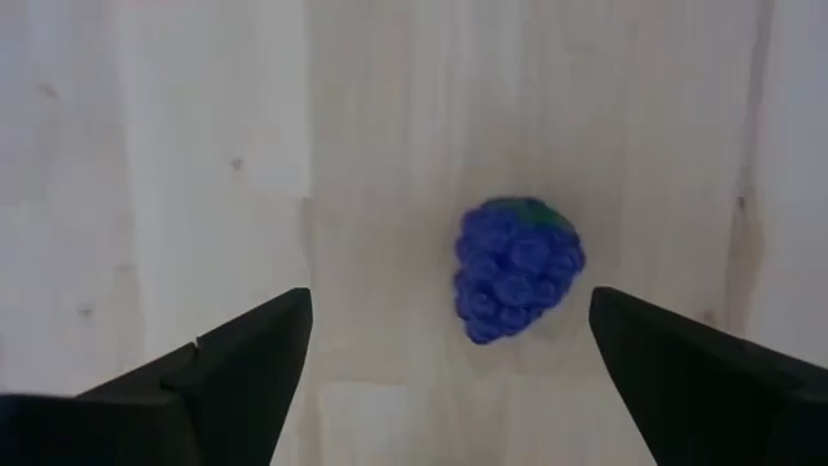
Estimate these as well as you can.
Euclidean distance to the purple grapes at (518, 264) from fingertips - 6.0cm
